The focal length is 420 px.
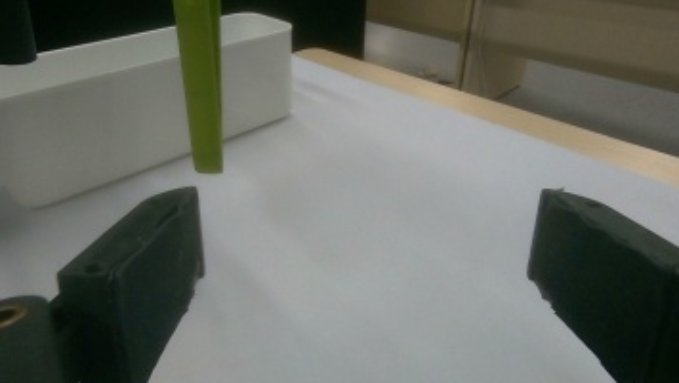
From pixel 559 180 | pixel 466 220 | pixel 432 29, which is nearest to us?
pixel 466 220

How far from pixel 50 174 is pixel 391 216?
265mm

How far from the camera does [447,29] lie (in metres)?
1.81

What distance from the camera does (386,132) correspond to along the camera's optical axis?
42.2 centimetres

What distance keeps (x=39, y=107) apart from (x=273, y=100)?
0.663ft

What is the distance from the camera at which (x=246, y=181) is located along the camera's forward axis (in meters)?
0.35

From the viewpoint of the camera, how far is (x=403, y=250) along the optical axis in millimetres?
285

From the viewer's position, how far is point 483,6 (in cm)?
164.9

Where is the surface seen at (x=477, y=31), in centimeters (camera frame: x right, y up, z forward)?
(57.2, 66.5, 171.5)

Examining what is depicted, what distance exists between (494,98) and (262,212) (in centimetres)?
202.8

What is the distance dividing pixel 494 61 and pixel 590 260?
2.06 metres

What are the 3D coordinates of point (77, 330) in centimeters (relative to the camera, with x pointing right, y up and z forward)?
(-4.1, -2.2, 6.3)

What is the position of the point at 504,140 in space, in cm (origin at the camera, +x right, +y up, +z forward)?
(16.0, 5.0, 40.6)

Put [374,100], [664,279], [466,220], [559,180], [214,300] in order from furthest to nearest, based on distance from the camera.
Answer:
[374,100], [559,180], [466,220], [214,300], [664,279]

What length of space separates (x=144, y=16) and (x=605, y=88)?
2314 millimetres

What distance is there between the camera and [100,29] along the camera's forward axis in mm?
752

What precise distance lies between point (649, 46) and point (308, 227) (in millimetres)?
1533

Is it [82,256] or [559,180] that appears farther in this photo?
[559,180]

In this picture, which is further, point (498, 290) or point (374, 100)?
point (374, 100)

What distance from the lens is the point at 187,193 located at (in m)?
0.09

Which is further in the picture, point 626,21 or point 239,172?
point 626,21

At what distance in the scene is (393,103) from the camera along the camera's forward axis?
1.566 ft

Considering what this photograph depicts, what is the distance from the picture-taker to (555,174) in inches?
14.05
